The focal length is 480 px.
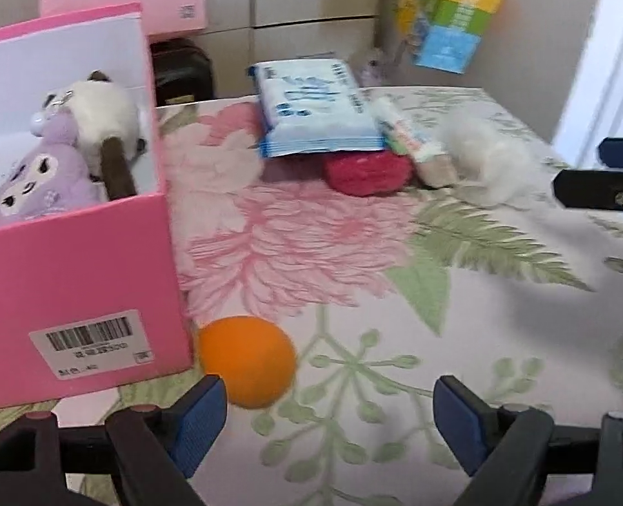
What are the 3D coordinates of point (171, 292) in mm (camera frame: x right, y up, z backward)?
(-57, -16, -188)

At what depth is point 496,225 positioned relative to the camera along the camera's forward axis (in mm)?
330

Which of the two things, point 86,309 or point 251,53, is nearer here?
point 86,309

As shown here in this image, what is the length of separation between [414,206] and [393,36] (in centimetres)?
96.4

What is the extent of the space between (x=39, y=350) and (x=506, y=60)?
0.871 metres

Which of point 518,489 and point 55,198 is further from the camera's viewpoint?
point 55,198

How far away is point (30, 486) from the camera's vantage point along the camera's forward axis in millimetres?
62

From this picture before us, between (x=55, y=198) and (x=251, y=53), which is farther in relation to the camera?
(x=251, y=53)

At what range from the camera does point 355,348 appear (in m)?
0.249

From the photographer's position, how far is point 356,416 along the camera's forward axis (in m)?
0.219

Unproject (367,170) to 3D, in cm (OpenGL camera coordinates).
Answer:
(3.8, 5.7, -32.8)

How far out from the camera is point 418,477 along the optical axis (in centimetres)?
19.6

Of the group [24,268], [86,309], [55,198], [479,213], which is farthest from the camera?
[479,213]

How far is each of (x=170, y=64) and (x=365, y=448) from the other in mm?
820

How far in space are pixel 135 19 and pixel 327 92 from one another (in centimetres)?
17.5

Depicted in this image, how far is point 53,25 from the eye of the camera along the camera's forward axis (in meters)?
0.326

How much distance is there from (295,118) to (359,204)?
75mm

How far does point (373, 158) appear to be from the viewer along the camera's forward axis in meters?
0.325

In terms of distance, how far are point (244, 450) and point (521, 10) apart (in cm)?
83.3

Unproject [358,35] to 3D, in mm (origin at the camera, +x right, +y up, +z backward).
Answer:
(121, 581, -1189)

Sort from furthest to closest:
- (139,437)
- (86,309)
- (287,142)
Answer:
(287,142), (86,309), (139,437)

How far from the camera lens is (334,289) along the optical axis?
278 mm

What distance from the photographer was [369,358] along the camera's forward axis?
24.4 cm
